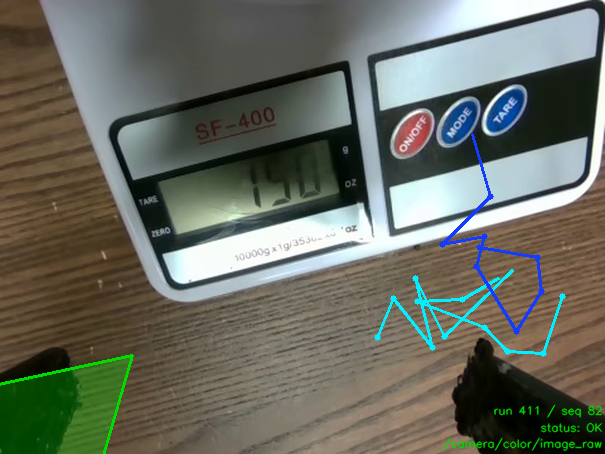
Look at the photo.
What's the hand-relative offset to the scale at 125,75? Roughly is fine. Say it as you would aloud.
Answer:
Left: four centimetres / up: six centimetres / forward: four centimetres.
